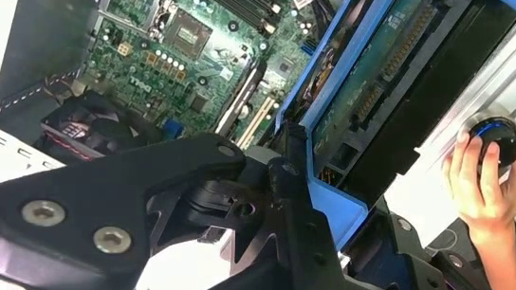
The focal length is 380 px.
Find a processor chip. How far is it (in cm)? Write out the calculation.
Location: (188, 33)
Edge pixels: (171, 24), (204, 45)
Size in pixels = sqrt((204 - 171)**2 + (45 - 24)**2) = 39 px
Real size ~ 4.1 cm
Depth = focal length * real size / size in pixels = 380 * 4.1 / 39 = 39.9 cm
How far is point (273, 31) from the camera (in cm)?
41.5
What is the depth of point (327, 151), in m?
0.126
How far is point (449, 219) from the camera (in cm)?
56.9
